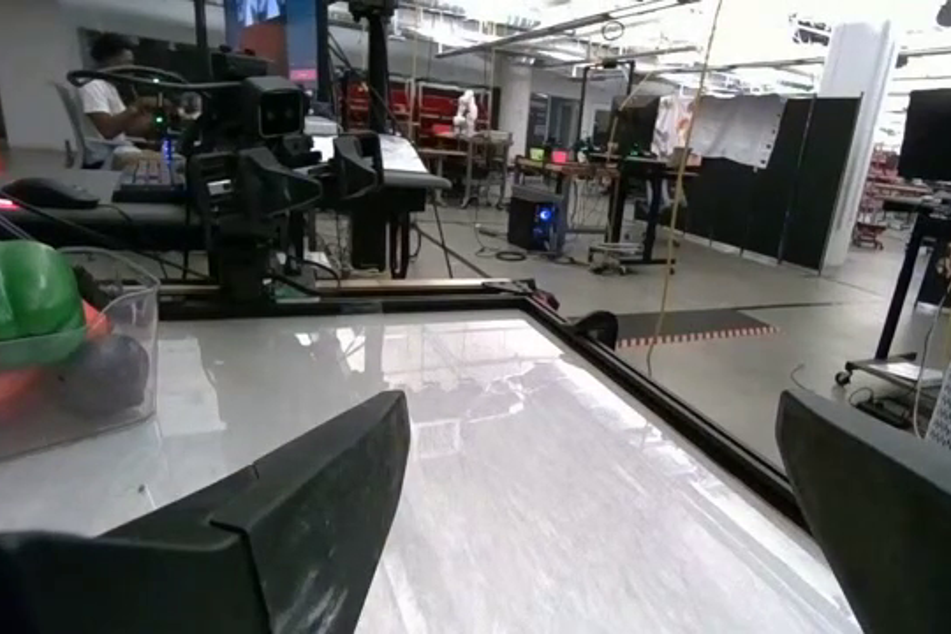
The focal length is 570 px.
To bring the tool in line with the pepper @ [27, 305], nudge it left.
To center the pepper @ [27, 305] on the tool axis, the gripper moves 0.339 m left and 0.061 m down.
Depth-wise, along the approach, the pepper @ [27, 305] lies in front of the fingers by 0.245 m.
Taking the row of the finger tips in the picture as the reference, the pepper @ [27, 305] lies above it.
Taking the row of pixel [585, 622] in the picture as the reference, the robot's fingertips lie above it.
